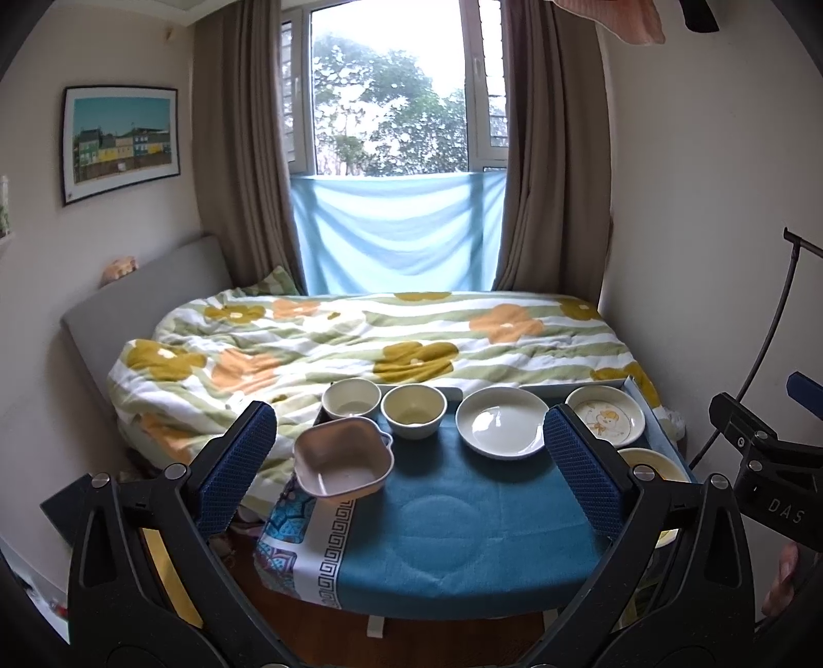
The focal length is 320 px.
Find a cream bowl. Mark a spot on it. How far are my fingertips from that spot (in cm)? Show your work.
Where the fingertips would meet: pixel (411, 396), depth ≈ 13.1 cm
Cream bowl: pixel (414, 409), depth ≈ 58.5 cm
Forward = object depth - fingertip depth = 58.5 - 13.1 = 45.4 cm
Right of the fingertips ≈ 0.6 cm
Down from the fingertips ≈ 14.6 cm
Total distance = √(forward² + right² + down²) = √(45.4² + 0.6² + 14.6²) = 47.7 cm
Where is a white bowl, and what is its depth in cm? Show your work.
Position in the image: (351, 399)
Edge pixels: (321, 401), (381, 394)
Span in the image = √((381 - 321)² + (401 - 394)²) = 60 px
Real span ≈ 11.6 cm
Distance = focal length · real span / span in the image = 320 · 11.6 / 60 = 61.9 cm
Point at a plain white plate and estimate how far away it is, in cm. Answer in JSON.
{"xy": [502, 422], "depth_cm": 55.4}
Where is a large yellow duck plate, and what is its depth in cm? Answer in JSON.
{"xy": [648, 455], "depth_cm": 38.5}
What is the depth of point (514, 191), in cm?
137.7
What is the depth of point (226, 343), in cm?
109.2
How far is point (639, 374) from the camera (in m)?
0.857
